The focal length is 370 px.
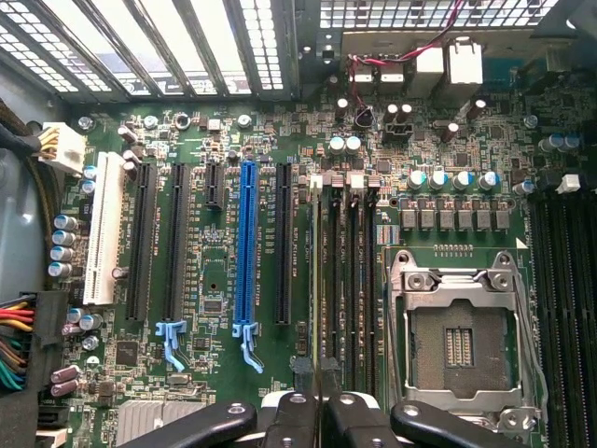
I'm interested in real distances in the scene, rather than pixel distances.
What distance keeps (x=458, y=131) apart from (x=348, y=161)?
0.069 meters

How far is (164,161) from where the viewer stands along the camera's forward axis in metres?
0.224

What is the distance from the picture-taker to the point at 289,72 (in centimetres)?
19.8

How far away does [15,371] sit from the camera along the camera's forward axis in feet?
0.591

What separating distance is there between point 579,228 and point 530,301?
51mm

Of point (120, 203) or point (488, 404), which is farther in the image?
point (120, 203)

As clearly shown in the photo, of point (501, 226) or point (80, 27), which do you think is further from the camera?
point (501, 226)

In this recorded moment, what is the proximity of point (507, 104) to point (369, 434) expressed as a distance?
0.708 feet

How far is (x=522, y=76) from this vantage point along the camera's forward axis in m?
0.218

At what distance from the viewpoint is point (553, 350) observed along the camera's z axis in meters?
0.195

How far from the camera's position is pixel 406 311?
19.8 centimetres

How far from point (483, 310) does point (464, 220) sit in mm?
50

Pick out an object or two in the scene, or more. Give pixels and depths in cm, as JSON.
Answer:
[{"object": "ram", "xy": [315, 280], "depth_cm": 20.4}]

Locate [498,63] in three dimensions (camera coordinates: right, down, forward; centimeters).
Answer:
(11.8, -9.6, 21.3)

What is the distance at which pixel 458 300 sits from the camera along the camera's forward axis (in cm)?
19.9

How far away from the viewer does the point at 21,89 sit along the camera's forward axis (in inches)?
7.92

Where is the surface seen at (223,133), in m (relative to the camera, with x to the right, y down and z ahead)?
(-0.046, -0.058, 0.225)

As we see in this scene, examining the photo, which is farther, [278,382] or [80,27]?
[278,382]
